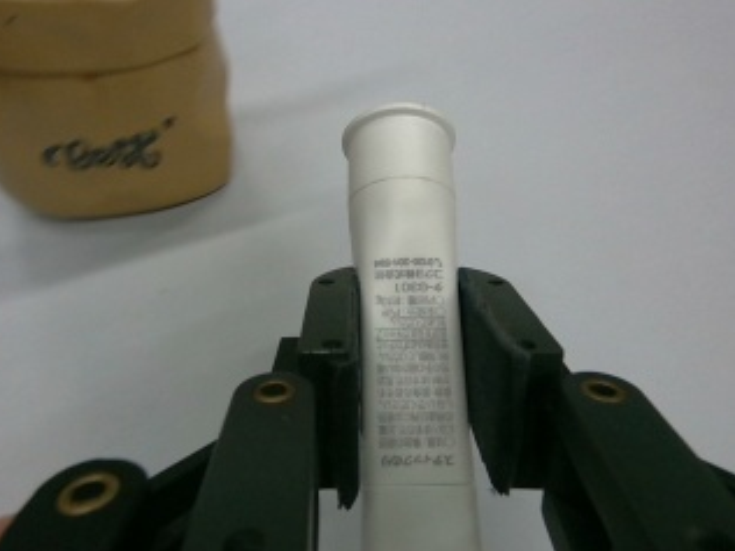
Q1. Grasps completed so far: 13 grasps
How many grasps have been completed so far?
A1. 13 grasps

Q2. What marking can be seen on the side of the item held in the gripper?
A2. It has many lines of small grey Japanese text that appear upside down.

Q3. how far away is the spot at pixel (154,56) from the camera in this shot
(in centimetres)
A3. around 13.6 cm

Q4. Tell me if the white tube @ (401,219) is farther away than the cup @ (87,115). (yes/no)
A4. no

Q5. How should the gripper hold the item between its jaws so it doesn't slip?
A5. Firmly, by its straight sides

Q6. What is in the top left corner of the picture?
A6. A tan container

